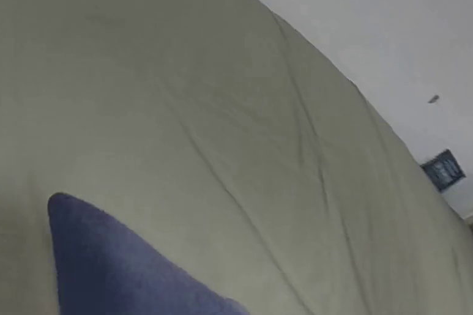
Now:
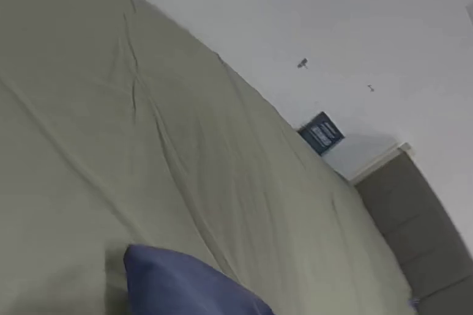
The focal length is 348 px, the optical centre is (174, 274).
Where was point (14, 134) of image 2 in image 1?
[252, 264]
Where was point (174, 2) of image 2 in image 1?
[315, 29]
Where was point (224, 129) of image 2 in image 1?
[382, 201]
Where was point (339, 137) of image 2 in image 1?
[460, 176]
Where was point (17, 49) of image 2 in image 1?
[227, 141]
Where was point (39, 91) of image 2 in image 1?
[258, 201]
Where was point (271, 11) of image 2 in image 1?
[410, 47]
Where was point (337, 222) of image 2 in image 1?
[458, 283]
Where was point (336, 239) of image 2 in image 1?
[457, 304]
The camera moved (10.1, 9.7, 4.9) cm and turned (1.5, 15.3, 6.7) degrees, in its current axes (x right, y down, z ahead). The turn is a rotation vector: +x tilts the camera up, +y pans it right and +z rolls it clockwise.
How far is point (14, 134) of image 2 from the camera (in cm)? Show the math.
Match in image 1: (252, 264)
Lens distortion: too large to triangulate
Estimated depth ≈ 21.8 cm
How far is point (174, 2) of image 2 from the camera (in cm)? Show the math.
Match in image 1: (315, 29)
Lens distortion: too large to triangulate
Estimated depth ≈ 85.2 cm
